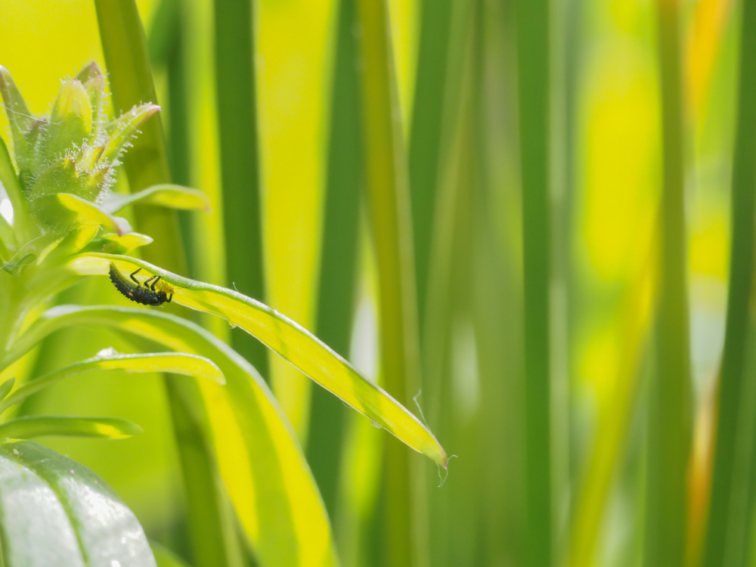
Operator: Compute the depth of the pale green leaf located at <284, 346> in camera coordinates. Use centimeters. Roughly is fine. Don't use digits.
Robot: Nine centimetres
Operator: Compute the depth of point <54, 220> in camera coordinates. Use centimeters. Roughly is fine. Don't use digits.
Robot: Nine centimetres
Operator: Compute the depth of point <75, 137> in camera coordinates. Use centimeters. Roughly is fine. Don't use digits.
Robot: Nine centimetres
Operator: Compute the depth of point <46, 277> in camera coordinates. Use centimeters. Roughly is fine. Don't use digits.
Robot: Ten centimetres
